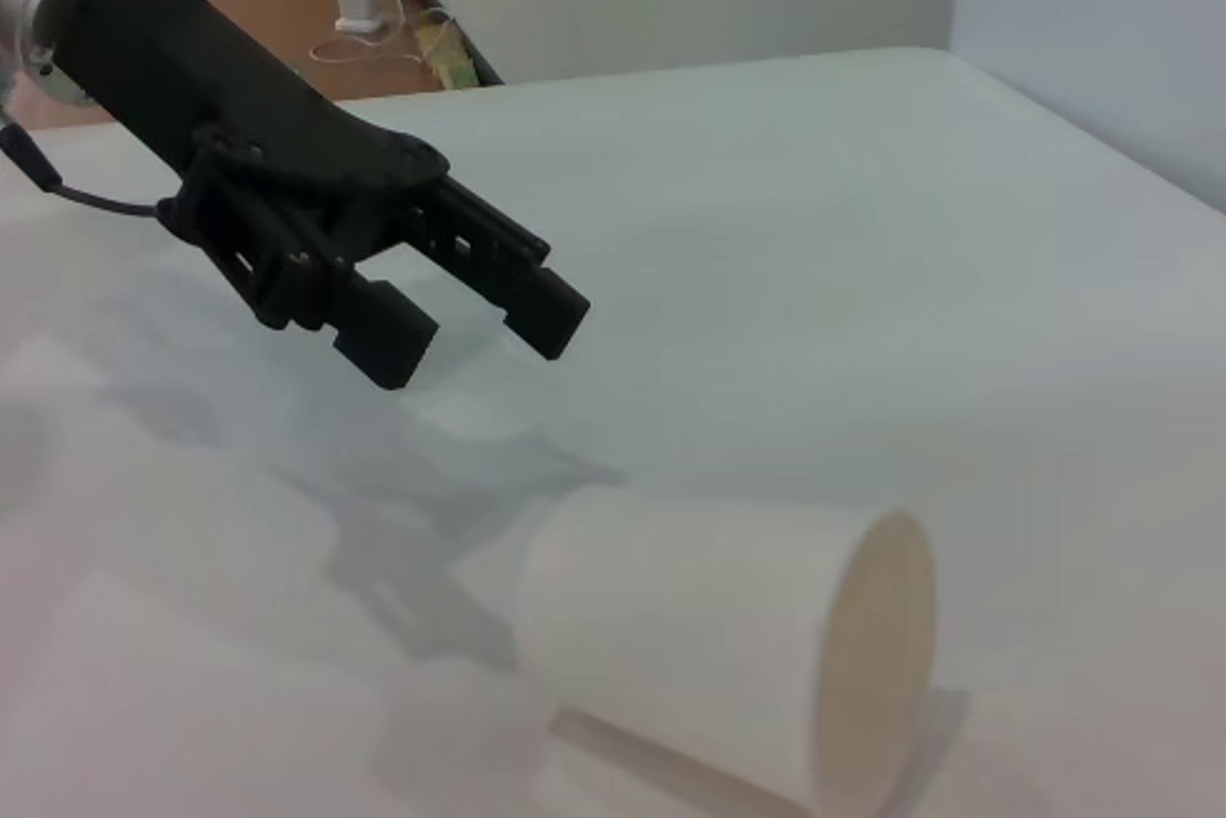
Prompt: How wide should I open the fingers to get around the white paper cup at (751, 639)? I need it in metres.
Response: 0.054

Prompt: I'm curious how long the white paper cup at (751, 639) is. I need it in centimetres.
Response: 9.3

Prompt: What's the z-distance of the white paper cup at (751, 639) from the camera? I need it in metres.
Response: 0.308

